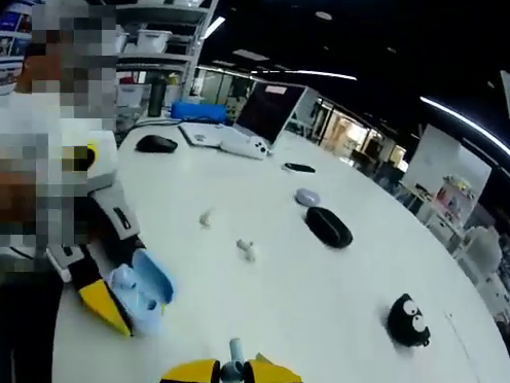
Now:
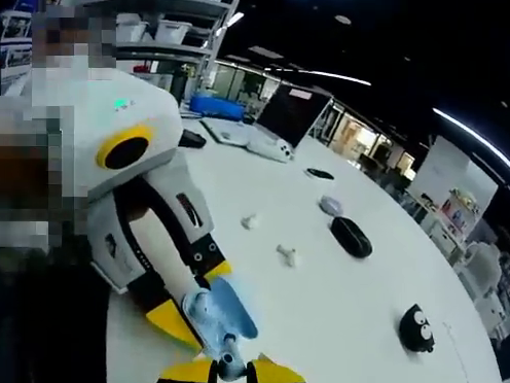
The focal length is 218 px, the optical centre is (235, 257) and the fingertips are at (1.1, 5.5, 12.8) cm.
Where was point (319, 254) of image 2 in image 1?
[289, 247]
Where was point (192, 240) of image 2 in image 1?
[122, 238]
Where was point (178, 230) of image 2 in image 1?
[113, 233]
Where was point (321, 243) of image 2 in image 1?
[293, 235]
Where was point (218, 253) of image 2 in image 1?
[142, 248]
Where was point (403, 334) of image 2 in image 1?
[391, 326]
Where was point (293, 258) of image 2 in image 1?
[252, 252]
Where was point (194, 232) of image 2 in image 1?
[125, 233]
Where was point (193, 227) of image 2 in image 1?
[124, 229]
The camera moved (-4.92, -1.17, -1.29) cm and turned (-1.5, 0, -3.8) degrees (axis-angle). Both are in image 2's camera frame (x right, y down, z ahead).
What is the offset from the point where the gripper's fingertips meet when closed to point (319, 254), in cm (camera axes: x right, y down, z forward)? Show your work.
Match in image 1: (289, 247)
Lens distortion: too large to triangulate
Depth ≈ 29.3 cm
Right of the camera ≈ 11.9 cm
Down from the camera ≈ -0.3 cm
Offset = (right, down, depth) − fingertips = (11.9, -0.3, 29.3) − (1.1, 5.5, 12.8) = (10.8, -5.8, 16.5) cm
Between the fingers? no
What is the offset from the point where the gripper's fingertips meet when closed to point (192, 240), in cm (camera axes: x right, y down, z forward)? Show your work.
Match in image 1: (122, 238)
Lens distortion: too large to triangulate
Depth ≈ 14.2 cm
Right of the camera = (x − centre x) × depth / focal length = (192 − 235) × 14.2 / 218 = -2.8 cm
Down from the camera = (y − centre y) × depth / focal length = (240 − 257) × 14.2 / 218 = -1.1 cm
Offset = (right, down, depth) − fingertips = (-2.8, -1.1, 14.2) − (1.1, 5.5, 12.8) = (-3.9, -6.6, 1.4) cm
Between the fingers? no
